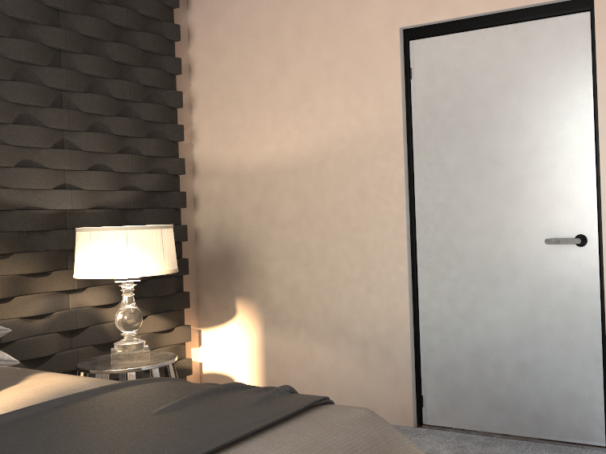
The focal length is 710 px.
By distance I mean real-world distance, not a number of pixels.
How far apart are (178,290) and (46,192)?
104cm

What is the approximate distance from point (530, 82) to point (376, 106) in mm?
831

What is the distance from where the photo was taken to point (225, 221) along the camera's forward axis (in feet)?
14.3

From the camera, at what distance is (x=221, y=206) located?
172 inches

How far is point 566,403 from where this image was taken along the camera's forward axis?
128 inches

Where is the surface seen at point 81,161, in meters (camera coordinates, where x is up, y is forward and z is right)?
(0.33, 3.73, -1.11)

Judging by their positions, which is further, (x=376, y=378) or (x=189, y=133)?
(x=189, y=133)

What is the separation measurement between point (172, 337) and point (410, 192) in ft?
5.42

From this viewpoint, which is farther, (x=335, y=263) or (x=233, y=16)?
(x=233, y=16)

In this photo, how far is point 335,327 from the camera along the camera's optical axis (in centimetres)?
394

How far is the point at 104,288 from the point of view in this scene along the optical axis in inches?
150

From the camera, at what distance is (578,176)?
3.19m

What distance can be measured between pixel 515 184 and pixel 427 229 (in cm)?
53

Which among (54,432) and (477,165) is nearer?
(54,432)

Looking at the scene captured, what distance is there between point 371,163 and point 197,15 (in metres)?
1.55

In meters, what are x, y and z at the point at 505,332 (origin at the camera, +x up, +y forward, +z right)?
(-0.52, 3.42, 1.00)

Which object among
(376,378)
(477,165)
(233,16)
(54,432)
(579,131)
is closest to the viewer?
(54,432)

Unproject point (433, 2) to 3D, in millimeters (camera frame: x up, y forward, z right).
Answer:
(1144, 3528, 665)

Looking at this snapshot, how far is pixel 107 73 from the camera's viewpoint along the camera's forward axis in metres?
3.86

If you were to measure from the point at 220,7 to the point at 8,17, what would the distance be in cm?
130

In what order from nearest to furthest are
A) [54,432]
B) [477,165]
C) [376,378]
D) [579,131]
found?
[54,432] < [579,131] < [477,165] < [376,378]

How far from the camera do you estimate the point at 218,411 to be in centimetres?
187

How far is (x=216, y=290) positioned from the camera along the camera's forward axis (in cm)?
442
